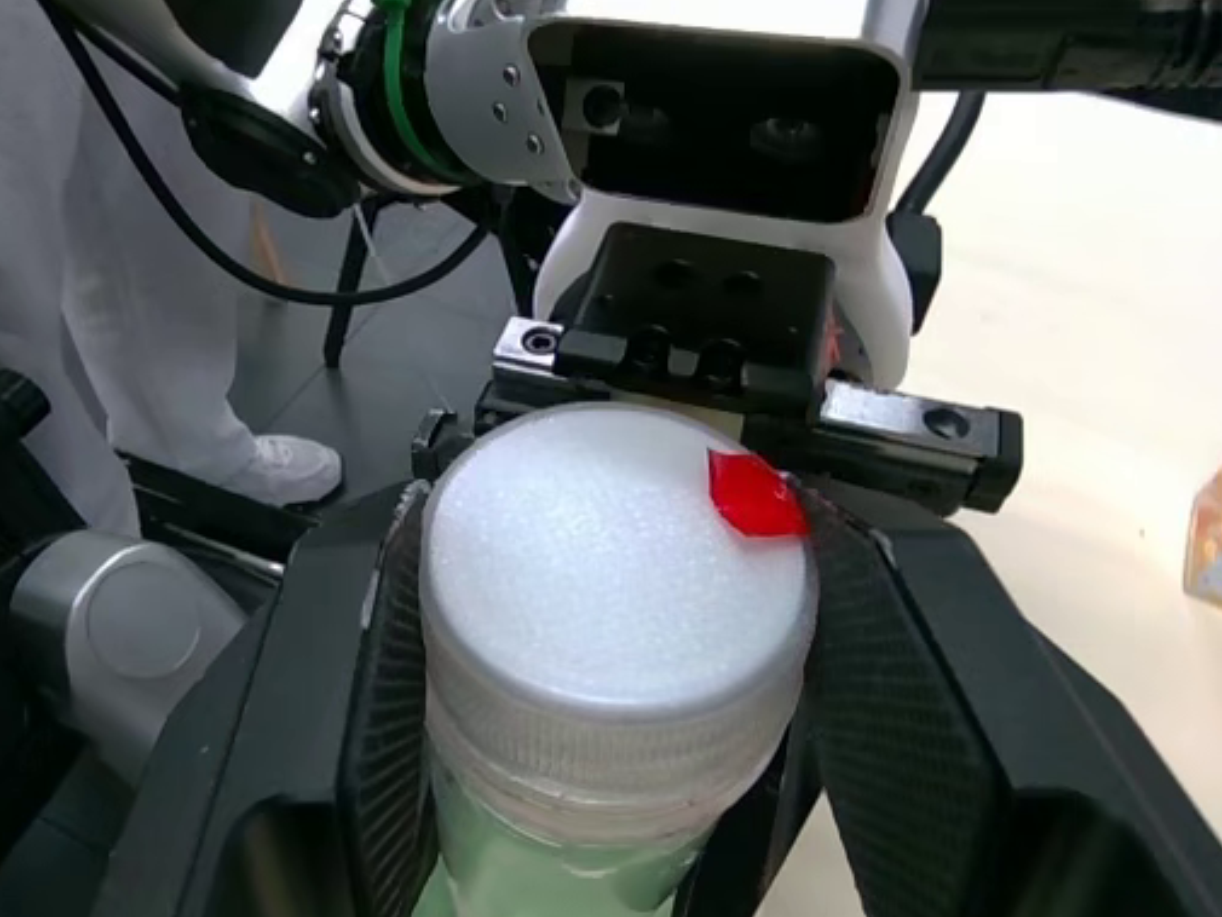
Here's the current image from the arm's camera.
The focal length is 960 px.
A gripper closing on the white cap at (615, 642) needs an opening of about 3.4 cm.
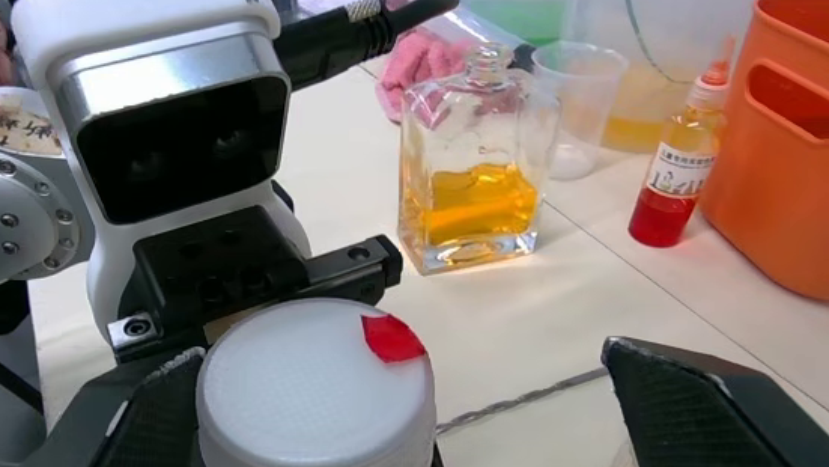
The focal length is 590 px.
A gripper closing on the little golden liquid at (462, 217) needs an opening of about 9.3 cm.
